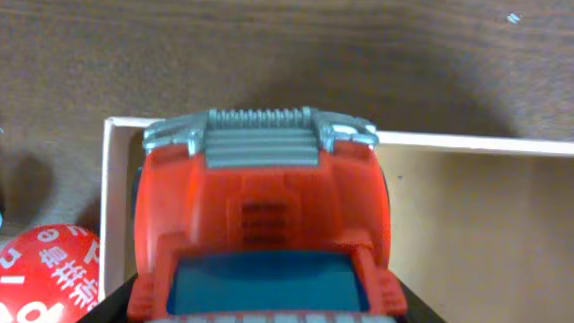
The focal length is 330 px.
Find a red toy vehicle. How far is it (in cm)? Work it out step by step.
Position in the image: (261, 224)
Edge pixels: (135, 225), (389, 225)
Size in the image = 389 - 135 = 254 px
Physical size ≈ 5.9 cm
Depth = focal length × physical size / size in the image = 330 × 5.9 / 254 = 7.7 cm
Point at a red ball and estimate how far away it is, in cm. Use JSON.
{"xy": [39, 282], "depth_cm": 15.6}
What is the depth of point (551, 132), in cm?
17.3
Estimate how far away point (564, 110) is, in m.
0.172
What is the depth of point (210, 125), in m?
0.082
